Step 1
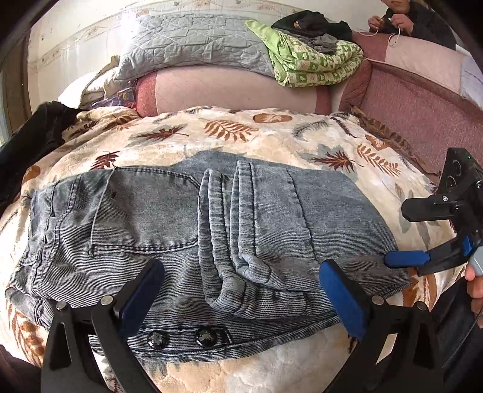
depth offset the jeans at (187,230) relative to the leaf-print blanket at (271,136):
-16.4 cm
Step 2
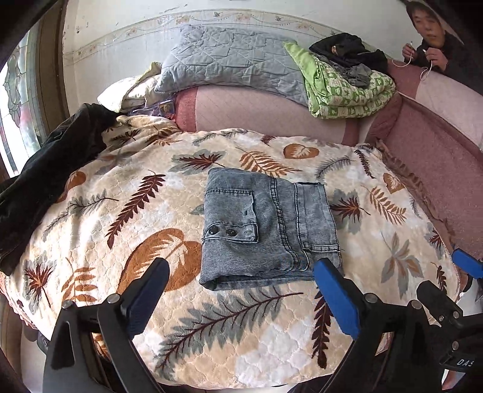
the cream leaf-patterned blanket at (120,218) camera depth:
31.2 cm
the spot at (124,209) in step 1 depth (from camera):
15.1 cm
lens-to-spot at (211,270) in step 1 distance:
13.0 cm
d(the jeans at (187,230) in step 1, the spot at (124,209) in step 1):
6.6 cm
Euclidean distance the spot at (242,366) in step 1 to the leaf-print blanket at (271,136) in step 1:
34.2 cm
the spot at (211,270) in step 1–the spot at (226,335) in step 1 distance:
5.0 cm
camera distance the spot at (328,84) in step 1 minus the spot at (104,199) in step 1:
42.1 cm
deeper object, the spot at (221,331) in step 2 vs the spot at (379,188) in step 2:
the spot at (379,188) in step 2
